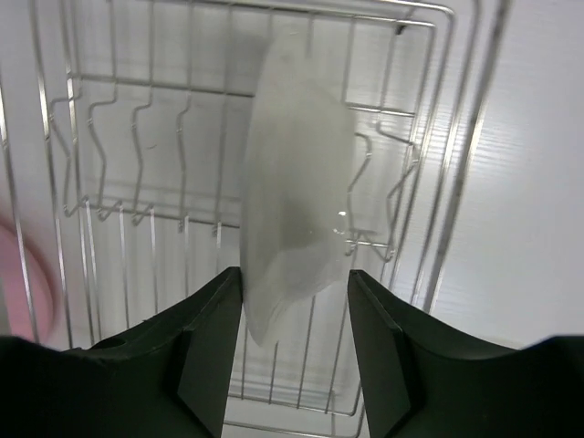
- the spot at (141, 148) depth estimate: 0.319 m
- real distance the spot at (141, 148) to the spot at (200, 318): 0.272 m
- the spot at (39, 22) rearward offset from the spot at (200, 318): 0.203 m
- the spot at (549, 57) observed depth: 0.270 m
- range to the spot at (484, 422): 0.047 m
- farther of the spot at (542, 37) and the spot at (289, 338): the spot at (289, 338)
- the spot at (289, 338) / the spot at (39, 22) distance: 0.359 m
